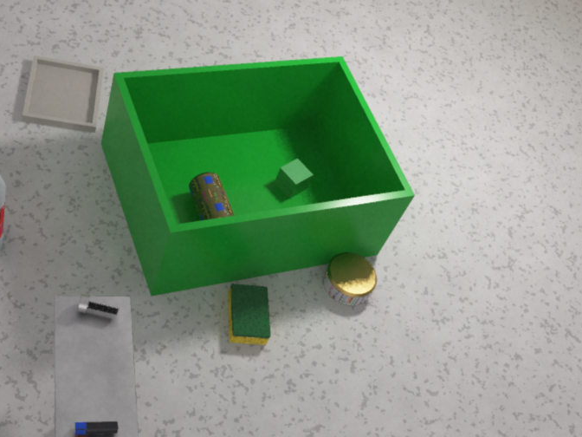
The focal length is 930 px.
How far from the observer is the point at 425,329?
1.51 metres

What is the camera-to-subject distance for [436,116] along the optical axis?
5.974 feet

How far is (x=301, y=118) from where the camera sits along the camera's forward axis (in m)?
1.68

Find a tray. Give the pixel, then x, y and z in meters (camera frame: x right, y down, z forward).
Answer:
[63, 94], at (-0.387, -0.212, 1.588)

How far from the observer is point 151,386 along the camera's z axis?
4.337 ft

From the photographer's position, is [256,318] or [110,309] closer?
[110,309]

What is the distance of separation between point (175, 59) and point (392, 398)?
0.74 metres

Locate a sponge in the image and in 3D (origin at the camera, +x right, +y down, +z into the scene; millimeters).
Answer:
(248, 314), at (-63, 145, 1404)

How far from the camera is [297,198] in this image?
1.59 m

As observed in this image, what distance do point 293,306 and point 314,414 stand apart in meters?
0.18

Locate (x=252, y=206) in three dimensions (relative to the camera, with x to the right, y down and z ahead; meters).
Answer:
(-0.065, -0.020, 1.558)

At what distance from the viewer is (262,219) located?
1.34 m

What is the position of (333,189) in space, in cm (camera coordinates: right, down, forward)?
(7.5, -5.1, 163.1)

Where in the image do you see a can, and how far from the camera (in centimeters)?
[349,278], 148.6 centimeters

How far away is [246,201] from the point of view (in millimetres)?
1561

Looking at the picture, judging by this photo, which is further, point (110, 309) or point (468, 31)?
point (468, 31)

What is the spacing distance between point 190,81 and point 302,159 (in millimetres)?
273

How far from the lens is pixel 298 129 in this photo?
1.69 m

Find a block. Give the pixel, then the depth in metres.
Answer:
(293,178), 1.565 metres

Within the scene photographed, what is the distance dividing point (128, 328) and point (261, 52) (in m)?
0.75

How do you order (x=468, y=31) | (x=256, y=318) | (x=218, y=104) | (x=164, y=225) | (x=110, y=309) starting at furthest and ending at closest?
(x=468, y=31) > (x=218, y=104) > (x=256, y=318) > (x=164, y=225) > (x=110, y=309)
